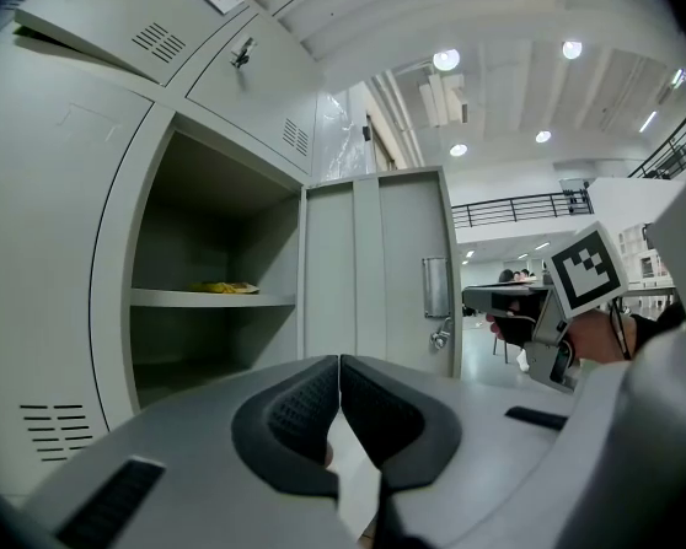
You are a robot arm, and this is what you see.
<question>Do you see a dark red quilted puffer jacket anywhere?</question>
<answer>No.</answer>
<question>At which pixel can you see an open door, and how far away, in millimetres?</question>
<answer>(376, 274), 282mm</answer>
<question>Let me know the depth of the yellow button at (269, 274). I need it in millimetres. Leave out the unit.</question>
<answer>Not in the image.</answer>
